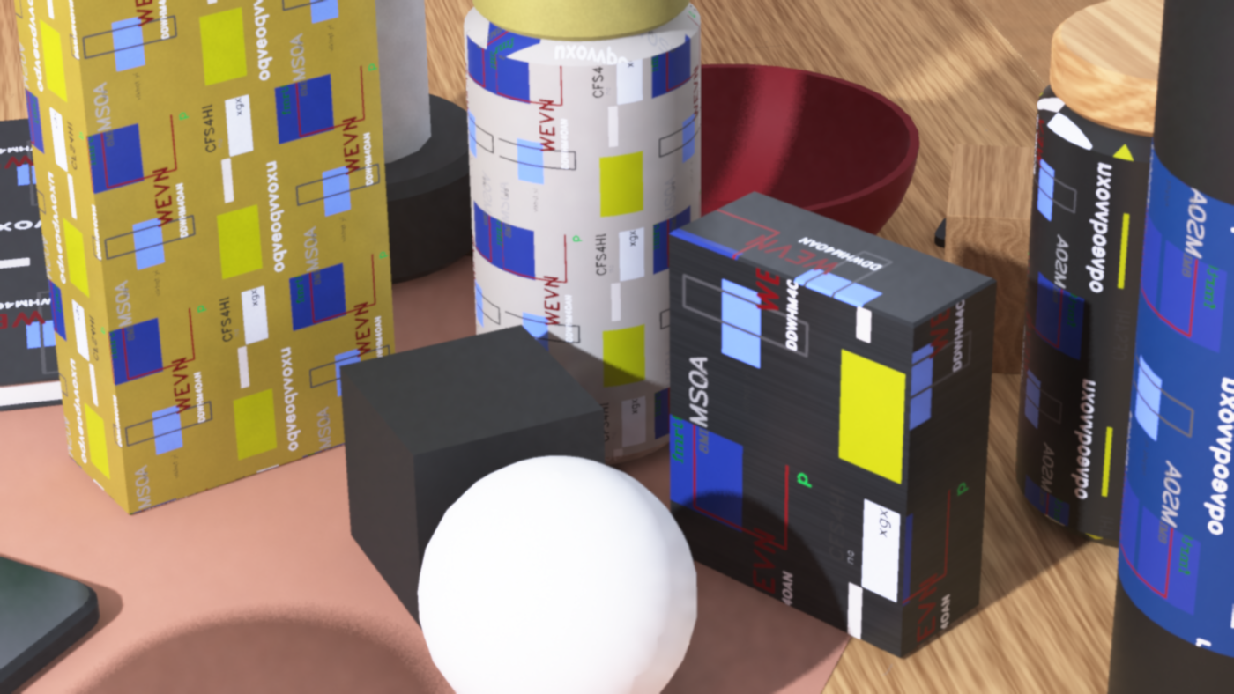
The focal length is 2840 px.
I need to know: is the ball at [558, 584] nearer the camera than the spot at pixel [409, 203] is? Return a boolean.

true

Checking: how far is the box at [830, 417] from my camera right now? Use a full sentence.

The box at [830, 417] is at a depth of 70 cm.

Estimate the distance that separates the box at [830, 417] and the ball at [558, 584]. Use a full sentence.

The estimated distance from the ball at [558, 584] to the box at [830, 417] is 9 cm.

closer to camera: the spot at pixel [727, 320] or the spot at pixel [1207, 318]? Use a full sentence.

The spot at pixel [727, 320] and the spot at pixel [1207, 318] differ in depth, and the closer of them is the spot at pixel [1207, 318].

